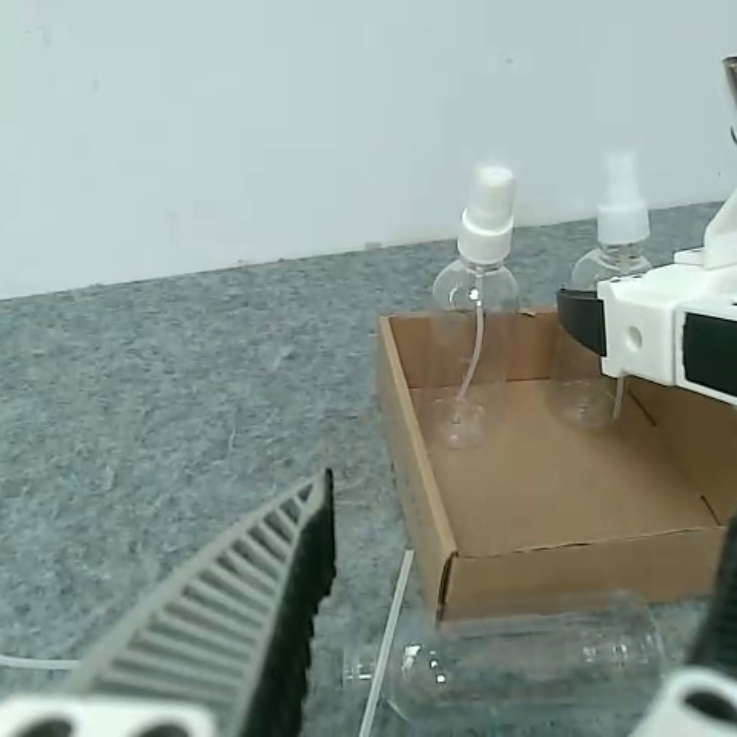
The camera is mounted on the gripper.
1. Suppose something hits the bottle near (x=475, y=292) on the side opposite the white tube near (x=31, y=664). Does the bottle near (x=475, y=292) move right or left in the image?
left
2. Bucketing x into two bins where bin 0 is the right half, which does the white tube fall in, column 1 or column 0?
column 1
